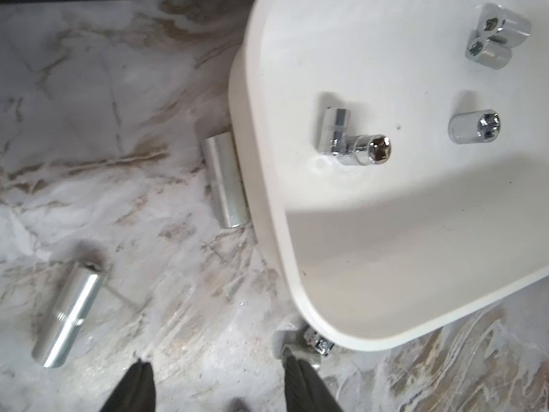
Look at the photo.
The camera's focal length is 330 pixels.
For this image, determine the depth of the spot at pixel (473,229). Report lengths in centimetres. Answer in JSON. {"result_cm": 24.3}
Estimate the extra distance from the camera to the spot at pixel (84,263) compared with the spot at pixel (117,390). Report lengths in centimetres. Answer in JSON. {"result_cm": 7.9}
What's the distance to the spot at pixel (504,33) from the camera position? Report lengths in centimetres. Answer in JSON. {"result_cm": 24.2}
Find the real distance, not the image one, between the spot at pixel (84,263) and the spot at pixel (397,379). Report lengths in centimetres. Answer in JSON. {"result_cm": 22.6}
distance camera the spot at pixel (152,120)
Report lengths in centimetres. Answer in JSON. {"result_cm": 17.0}
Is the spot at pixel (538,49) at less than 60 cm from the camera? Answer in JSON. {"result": true}
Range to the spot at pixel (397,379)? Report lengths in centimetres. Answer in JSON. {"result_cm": 26.2}
